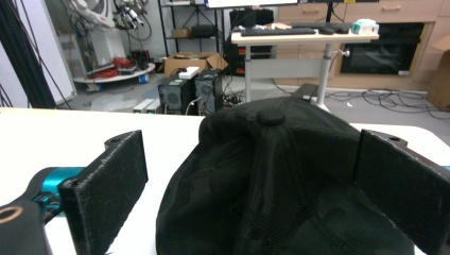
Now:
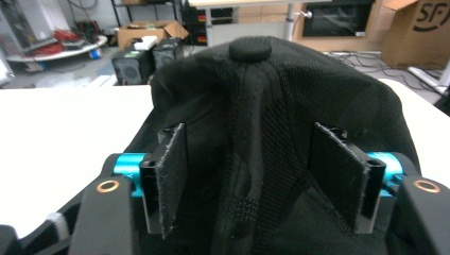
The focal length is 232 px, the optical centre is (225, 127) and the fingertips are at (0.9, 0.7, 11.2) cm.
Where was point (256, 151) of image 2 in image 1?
[269, 183]
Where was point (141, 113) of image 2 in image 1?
[181, 138]
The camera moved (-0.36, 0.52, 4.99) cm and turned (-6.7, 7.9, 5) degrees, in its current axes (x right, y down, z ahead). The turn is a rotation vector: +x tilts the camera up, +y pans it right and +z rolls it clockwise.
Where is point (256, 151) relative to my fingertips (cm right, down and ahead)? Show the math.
Match in image 1: (269, 183)
Lens distortion: small
Corrected for the turn = (269, 183) rotated by (6.7, -7.9, -5) degrees = (239, 152)
Disparity in x = 239 − 256 = -17 px
Pixels from centre = 239 − 225 = 14 px
Depth = (focal length × move right − pixels from centre × move ahead) ÷ disparity = (232 × (-0.36) − 14 × 4.99) ÷ (-17) = (-83.52 − 69.86) ÷ (-17) = -153.38 ÷ (-17) = 9.0 cm
Right of the camera = (x − centre x) × depth ÷ focal length = (256 − 225) × 9.0 ÷ 232 = 1.2 cm
Down from the camera = (y − centre y) × depth ÷ focal length = (151 − 127) × 9.0 ÷ 232 = 0.9 cm
From the fingertips = (right, down, depth) − fingertips = (1.2, 0.9, 9.0) − (0.9, 0.7, 11.2) = (0.3, 0.2, -2.2) cm
If I closed now, would that point be between the fingertips? yes
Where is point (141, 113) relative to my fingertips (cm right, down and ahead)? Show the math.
Match in image 1: (181, 138)
Lens distortion: small
Corrected for the turn = (181, 138) rotated by (6.7, -7.9, -5) degrees = (147, 116)
Disparity in x = 147 − 141 = 6 px, too small to triangulate
Depth ≈ 30.4 cm
Right of the camera = (x − centre x) × depth ÷ focal length = (141 − 225) × 30.4 ÷ 232 = -11.0 cm
Down from the camera = (y − centre y) × depth ÷ focal length = (113 − 127) × 30.4 ÷ 232 = -1.8 cm
From the fingertips = (right, down, depth) − fingertips = (-11.0, -1.8, 30.4) − (0.9, 0.7, 11.2) = (-11.9, -2.5, 19.2) cm
If I closed now, would that point be between the fingertips? no
